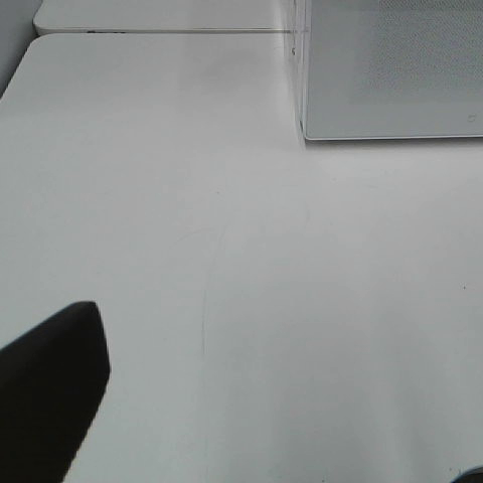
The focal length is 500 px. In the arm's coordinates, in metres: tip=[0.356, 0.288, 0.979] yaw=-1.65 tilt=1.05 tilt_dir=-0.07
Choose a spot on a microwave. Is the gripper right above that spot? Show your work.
Microwave: at (384, 67)
Spot straight below the gripper: below the picture
Offset right in the picture ~ 0.080 m
Offset up in the picture ~ 0.355 m
Picture right, in the arm's axes = (cos(yaw), sin(yaw)) = (cos(-1.65), sin(-1.65)) = (-0.079, -0.997)
Picture up, in the arm's axes = (-sin(yaw), cos(yaw)) = (0.997, -0.079)
Move = offset right * picture right + offset up * picture up = 0.080 * (-0.079, -0.997) + 0.355 * (0.997, -0.079) = (0.348, -0.108) m
New position = tip + move = (0.356, 0.288) + (0.348, -0.108) = (0.704, 0.180) m
Distance to move = sqrt(0.348**2 + (-0.108)**2) = 0.364 m
Lined up (within 0.02 m)? 0.364 >= 0.02, so no
